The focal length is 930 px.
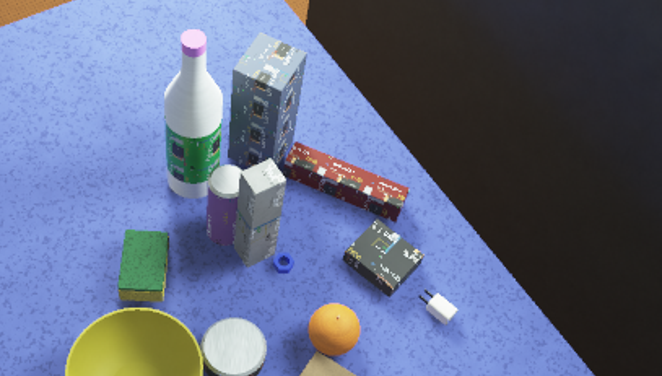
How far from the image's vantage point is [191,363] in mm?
1179

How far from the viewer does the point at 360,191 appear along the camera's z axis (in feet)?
4.414

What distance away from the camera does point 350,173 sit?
136.0 cm

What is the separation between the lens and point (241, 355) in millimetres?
1191

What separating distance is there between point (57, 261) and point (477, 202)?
2.607ft

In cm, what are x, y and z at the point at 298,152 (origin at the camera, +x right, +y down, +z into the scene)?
(-4.8, -5.2, 136.8)

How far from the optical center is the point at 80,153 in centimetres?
136.8

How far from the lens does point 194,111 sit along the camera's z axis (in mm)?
1188

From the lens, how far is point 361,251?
130.5 centimetres

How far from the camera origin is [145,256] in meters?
1.249

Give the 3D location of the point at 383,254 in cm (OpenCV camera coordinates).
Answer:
(7.3, 9.4, 130.6)

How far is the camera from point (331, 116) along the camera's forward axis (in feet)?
4.808

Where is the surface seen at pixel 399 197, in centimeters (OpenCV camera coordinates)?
(9.9, 1.4, 134.7)
